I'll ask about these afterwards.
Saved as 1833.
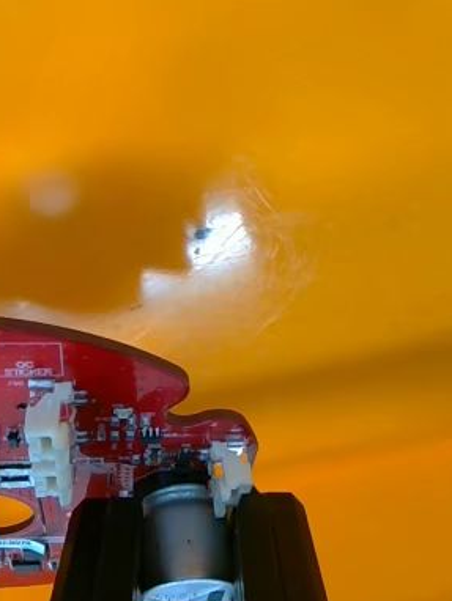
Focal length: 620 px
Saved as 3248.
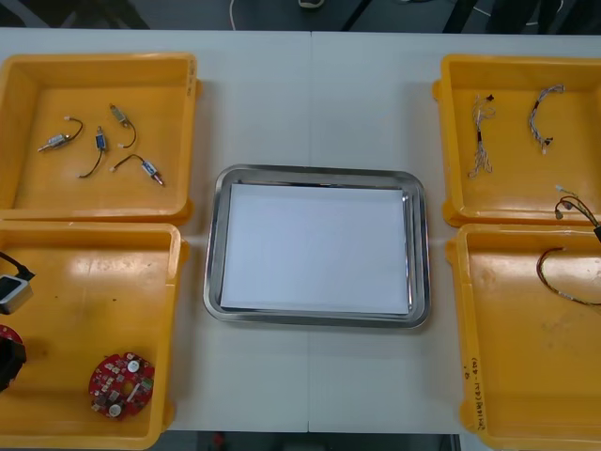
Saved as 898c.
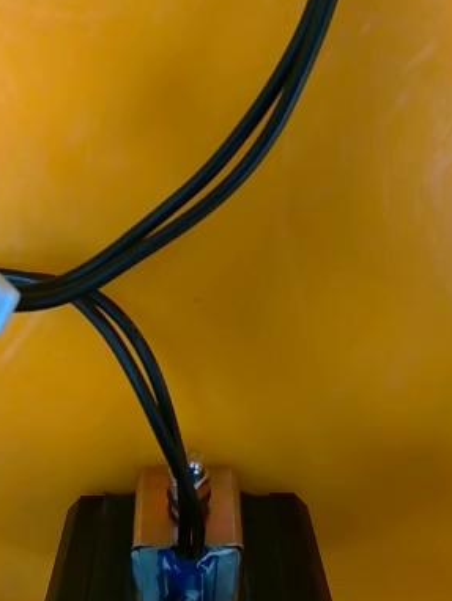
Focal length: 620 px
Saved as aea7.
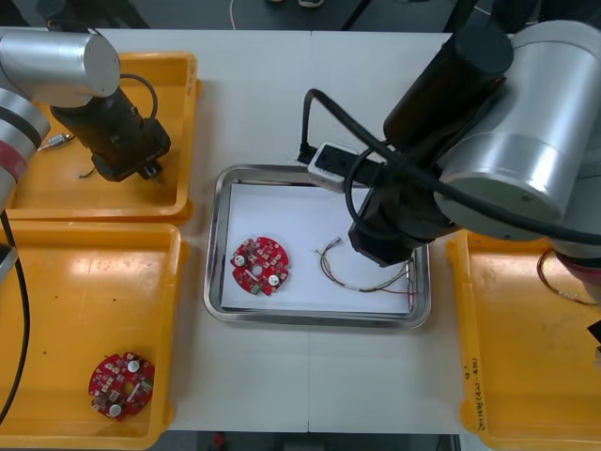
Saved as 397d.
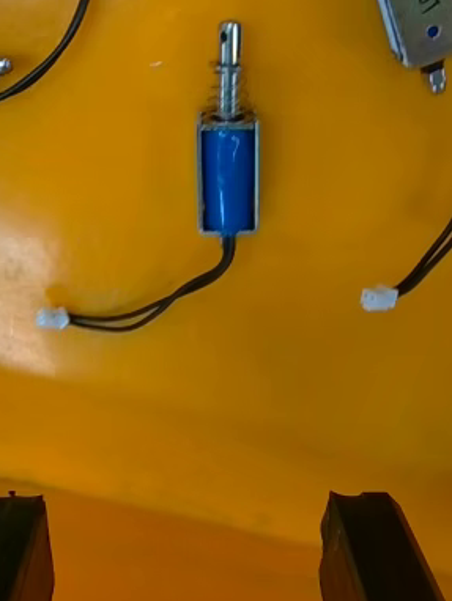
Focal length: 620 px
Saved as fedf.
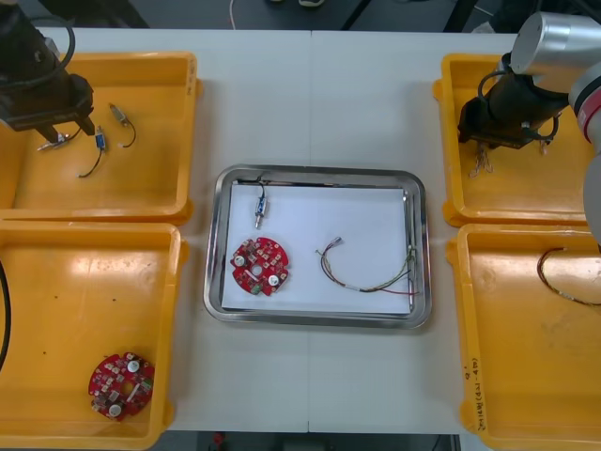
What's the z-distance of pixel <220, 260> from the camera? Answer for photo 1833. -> 5.5 in
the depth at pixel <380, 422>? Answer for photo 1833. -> 7.3 in
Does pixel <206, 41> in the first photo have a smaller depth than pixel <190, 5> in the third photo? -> no
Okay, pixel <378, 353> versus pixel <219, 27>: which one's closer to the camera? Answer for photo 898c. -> pixel <219, 27>
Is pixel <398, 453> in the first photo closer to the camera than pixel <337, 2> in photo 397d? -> no
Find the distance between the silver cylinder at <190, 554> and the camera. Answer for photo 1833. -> 3.9 in
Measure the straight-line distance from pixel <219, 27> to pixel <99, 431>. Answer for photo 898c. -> 2.4 in
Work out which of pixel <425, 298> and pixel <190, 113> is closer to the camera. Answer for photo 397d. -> pixel <190, 113>
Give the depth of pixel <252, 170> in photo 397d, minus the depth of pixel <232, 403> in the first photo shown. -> -0.9 in
